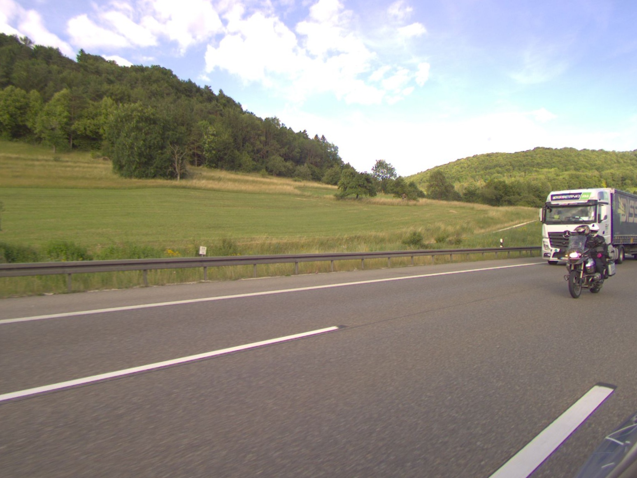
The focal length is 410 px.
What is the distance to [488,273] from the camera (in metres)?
16.0

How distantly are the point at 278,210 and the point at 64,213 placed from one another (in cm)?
3181

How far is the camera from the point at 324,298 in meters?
9.55

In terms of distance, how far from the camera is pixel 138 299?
9089 millimetres

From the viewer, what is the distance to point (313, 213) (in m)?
67.2

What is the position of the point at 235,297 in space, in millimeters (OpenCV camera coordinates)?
(-1966, 1318, 9569)

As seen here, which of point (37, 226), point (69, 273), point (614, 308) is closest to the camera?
point (614, 308)

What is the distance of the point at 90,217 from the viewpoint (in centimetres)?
4208

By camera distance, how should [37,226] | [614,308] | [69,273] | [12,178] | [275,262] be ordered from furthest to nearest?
1. [12,178]
2. [37,226]
3. [275,262]
4. [69,273]
5. [614,308]

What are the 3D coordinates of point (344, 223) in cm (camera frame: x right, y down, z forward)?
(352, -212, 5792)

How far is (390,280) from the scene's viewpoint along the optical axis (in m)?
13.6

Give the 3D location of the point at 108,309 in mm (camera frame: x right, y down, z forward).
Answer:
(-4144, 1341, 7804)

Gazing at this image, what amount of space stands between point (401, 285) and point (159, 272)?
8544 mm

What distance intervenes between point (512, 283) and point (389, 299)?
5.73 metres

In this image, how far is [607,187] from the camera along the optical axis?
21988 mm

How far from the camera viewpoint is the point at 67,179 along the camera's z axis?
72.5 meters

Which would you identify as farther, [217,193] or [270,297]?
[217,193]

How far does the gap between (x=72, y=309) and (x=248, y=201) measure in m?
66.0

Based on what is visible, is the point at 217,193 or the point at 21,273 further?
the point at 217,193

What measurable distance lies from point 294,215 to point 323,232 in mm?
14259

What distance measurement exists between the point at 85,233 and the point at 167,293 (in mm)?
27977

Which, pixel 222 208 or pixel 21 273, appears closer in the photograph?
pixel 21 273

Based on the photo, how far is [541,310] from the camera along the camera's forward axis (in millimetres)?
8430
